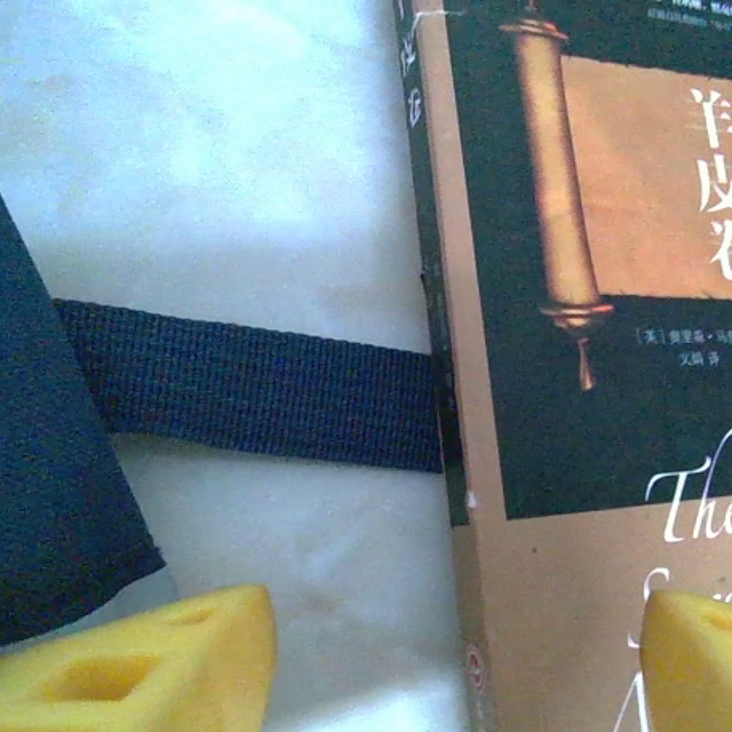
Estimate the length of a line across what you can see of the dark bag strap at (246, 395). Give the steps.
Physical size: about 2.4 cm
Opposite edges: (238, 450), (256, 329)
Apparent size = sqrt((256 - 238)^2 + (450 - 329)^2) = 122 px
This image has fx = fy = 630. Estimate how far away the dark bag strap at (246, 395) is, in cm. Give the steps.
Depth = focal length * physical size / apparent size = 630 * 2.4 / 122 = 12.4 cm
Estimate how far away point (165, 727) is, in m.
0.06
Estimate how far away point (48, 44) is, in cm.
12.7
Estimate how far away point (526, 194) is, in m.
0.13
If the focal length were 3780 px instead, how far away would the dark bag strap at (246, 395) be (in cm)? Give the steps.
Depth = focal length * physical size / apparent size = 3780 * 2.4 / 122 = 74.4 cm
